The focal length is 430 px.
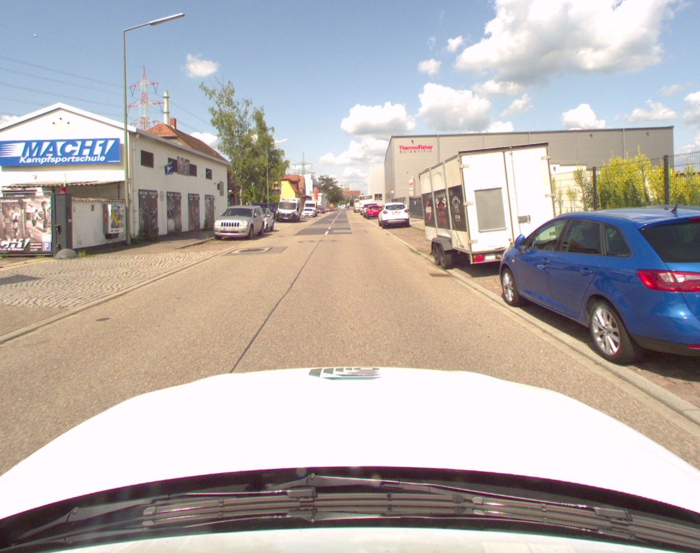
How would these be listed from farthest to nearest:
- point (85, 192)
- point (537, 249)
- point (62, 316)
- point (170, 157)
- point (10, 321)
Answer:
point (170, 157), point (85, 192), point (62, 316), point (10, 321), point (537, 249)

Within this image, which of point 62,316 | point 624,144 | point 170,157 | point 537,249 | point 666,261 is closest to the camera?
point 666,261

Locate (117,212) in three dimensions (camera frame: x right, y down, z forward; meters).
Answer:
(-8.73, -2.35, 15.84)

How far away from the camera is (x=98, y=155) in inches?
645

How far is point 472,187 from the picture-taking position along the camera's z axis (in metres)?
9.10

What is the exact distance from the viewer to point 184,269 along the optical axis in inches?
478

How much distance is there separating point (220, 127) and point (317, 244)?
1023 inches

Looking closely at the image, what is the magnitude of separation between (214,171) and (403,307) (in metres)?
24.3

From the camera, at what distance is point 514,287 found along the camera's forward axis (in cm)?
668

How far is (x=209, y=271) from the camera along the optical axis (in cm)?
1140

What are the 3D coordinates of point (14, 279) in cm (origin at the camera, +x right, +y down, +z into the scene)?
(-759, 6, 972)

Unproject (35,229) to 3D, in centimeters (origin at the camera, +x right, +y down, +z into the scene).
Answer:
(-974, -145, 1309)

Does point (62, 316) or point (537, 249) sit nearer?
point (537, 249)

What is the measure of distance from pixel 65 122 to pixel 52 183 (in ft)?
9.02

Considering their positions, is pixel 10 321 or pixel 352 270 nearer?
pixel 10 321

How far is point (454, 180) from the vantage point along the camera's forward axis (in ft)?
31.2

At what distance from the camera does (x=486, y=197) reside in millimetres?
9113

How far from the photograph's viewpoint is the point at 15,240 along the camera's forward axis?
13.2 meters

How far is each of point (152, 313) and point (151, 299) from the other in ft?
4.75

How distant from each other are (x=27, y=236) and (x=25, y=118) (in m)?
6.60

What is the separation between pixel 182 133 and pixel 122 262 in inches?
1432

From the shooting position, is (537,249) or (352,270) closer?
(537,249)

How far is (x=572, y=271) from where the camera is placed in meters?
4.87
